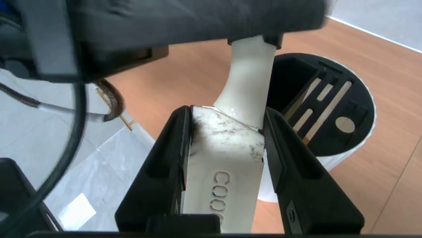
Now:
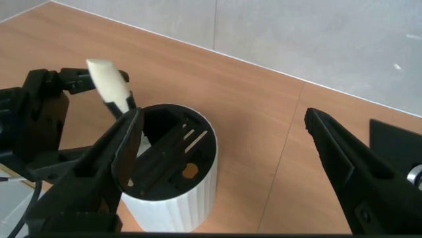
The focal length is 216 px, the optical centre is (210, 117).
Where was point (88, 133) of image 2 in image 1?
[186, 86]
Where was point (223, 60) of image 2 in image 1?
[340, 27]
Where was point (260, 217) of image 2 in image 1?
[372, 219]
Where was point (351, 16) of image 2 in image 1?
out of view
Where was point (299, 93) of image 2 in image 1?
out of view
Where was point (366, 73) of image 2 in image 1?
out of view
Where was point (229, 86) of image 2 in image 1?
[344, 60]
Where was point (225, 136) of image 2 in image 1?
hidden
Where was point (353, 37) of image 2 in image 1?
out of view
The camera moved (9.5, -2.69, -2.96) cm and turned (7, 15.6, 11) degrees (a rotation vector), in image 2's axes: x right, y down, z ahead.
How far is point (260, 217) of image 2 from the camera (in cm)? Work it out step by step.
In image 1: (372, 219)
Lens distortion: small
Corrected for the turn = (372, 219) rotated by (-7, -15.6, -11) degrees = (316, 209)
Shift in x = 316 - 260 = 56 px
Pixels from centre = 316 - 210 = 106 px
Depth = (focal length * move right - pixels from centre * move ahead) / shift = (216 * 9.5 - 106 * (-2.96)) / 56 = (2052 - (-313.76)) / 56 = 2365.76 / 56 = 42.2 cm
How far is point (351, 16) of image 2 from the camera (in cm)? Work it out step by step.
In image 1: out of view, so can't triangulate
Estimated depth ~ 48.2 cm
